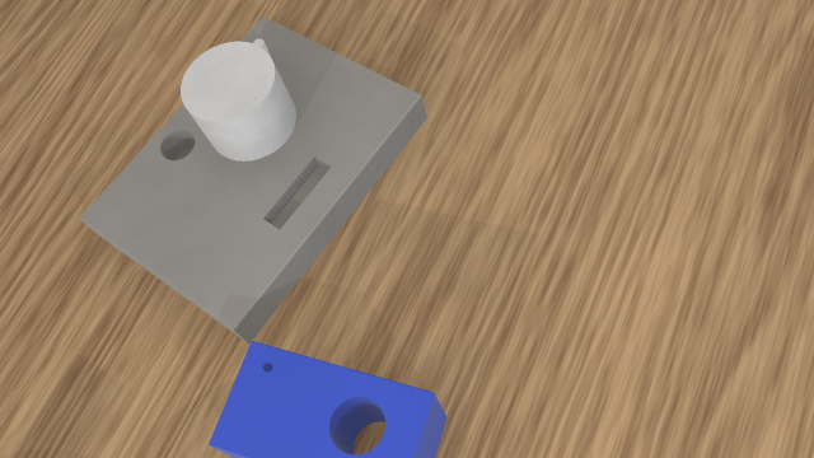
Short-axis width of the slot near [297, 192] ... 1.2 cm
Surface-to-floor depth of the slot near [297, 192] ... 0.9 cm
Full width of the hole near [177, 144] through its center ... 2.0 cm
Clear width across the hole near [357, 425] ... 2.3 cm
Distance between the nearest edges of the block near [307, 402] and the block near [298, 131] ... 2.3 cm
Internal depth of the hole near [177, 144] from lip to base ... 1.8 cm
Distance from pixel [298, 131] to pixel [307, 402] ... 15.4 cm
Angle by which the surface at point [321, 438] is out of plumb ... 90 deg
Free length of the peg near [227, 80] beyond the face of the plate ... 3.7 cm
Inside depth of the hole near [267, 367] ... 0.3 cm
